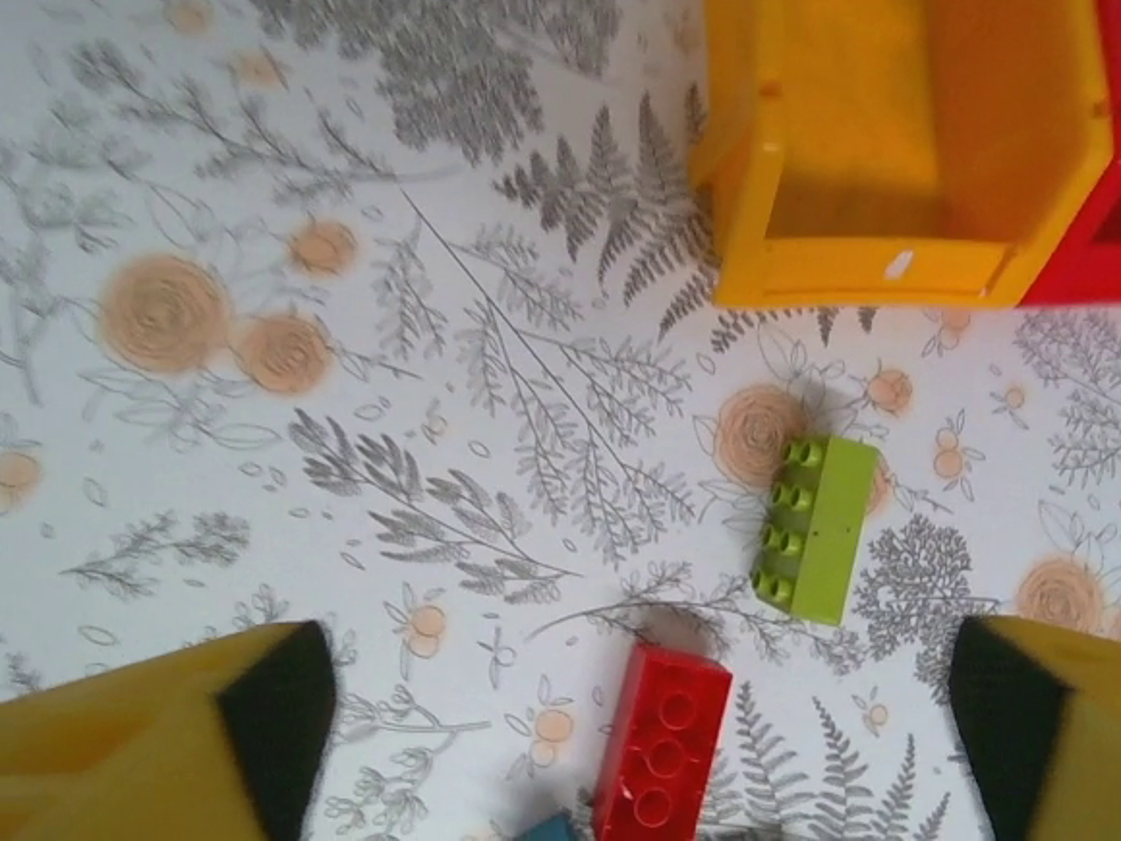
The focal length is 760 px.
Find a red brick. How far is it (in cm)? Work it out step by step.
Location: (663, 749)
Edge pixels: (608, 738), (712, 763)
Apparent size = √((712 − 608)² + (763 − 738)²) = 107 px
True size ≈ 3.6 cm
Depth = focal length × true size ÷ apparent size = 760 × 3.6 ÷ 107 = 25.6 cm
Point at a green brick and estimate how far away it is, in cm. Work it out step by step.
Location: (816, 524)
Edge pixels: (792, 615), (835, 438)
Apparent size = √((835 − 792)² + (615 − 438)²) = 182 px
True size ≈ 6.2 cm
Depth = focal length × true size ÷ apparent size = 760 × 6.2 ÷ 182 = 25.9 cm
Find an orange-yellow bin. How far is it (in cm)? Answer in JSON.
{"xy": [909, 87], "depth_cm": 31.5}
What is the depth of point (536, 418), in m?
0.273
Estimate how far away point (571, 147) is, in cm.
28.4
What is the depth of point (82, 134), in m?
0.250
